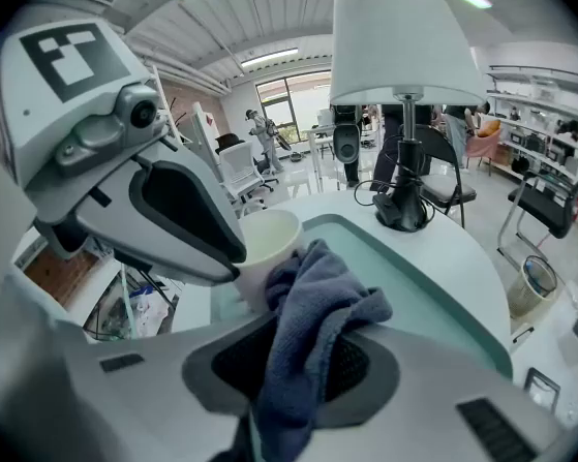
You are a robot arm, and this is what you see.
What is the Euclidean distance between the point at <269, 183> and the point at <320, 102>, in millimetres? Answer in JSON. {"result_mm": 3091}
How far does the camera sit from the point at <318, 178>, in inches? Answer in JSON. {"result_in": 96.8}
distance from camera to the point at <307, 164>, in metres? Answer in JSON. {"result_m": 3.361}
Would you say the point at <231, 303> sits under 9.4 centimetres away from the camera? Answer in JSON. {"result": false}
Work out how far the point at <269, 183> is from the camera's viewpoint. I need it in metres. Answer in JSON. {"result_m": 2.807}
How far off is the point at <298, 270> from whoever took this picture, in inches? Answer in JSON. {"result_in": 4.3}
